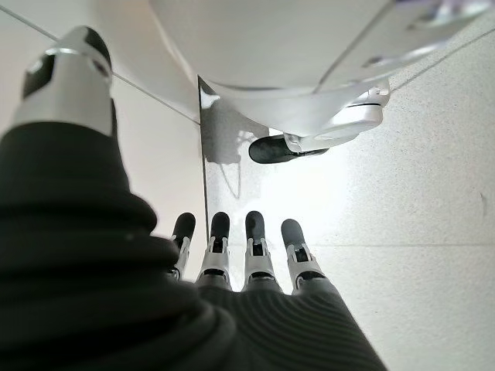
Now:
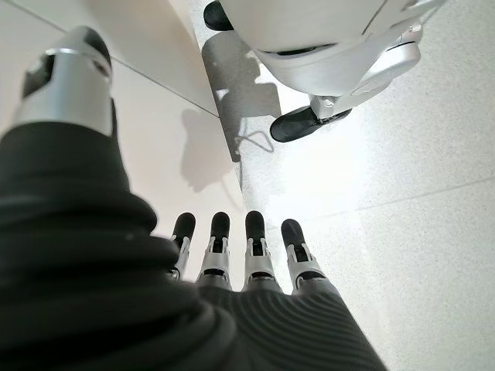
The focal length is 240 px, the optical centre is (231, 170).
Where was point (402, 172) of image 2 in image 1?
[363, 219]
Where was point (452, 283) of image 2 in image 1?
[386, 337]
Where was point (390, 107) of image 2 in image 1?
[365, 155]
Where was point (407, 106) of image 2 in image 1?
[380, 157]
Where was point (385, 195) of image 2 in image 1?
[342, 238]
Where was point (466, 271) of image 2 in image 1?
[402, 328]
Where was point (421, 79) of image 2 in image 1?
[399, 135]
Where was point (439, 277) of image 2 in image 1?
[376, 328]
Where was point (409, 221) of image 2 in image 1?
[359, 268]
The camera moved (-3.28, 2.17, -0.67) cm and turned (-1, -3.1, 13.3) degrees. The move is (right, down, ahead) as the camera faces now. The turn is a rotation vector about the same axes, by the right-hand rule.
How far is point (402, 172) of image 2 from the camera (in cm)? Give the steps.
Same point in image 1: (363, 219)
Lens distortion: too large to triangulate
Depth ≈ 52.6 cm
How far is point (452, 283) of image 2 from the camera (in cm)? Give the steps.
Same point in image 1: (386, 337)
Lens distortion: too large to triangulate
Depth ≈ 53.7 cm
